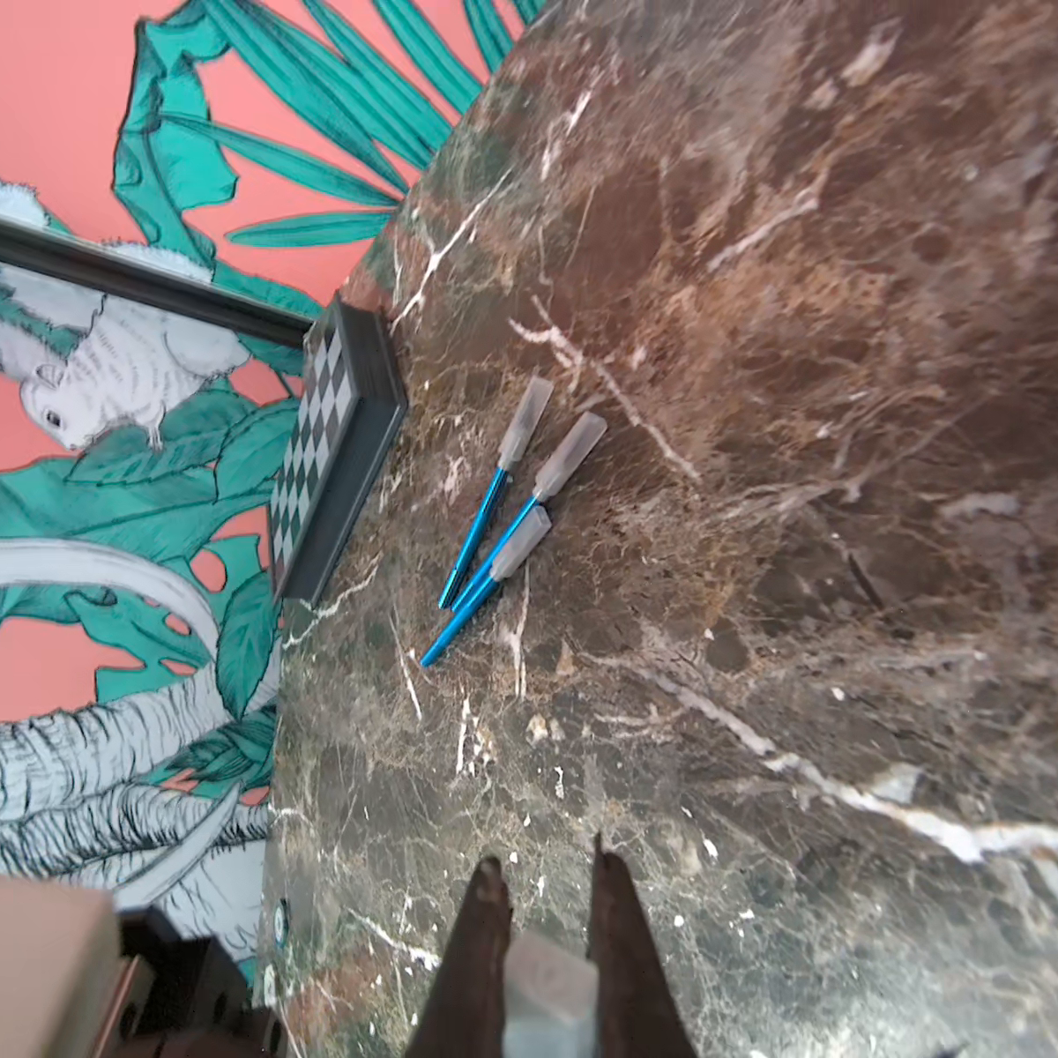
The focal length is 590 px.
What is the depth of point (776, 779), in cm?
18.0
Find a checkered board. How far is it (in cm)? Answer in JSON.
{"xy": [303, 459], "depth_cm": 51.8}
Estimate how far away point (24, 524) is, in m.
0.592
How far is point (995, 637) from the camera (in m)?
0.139
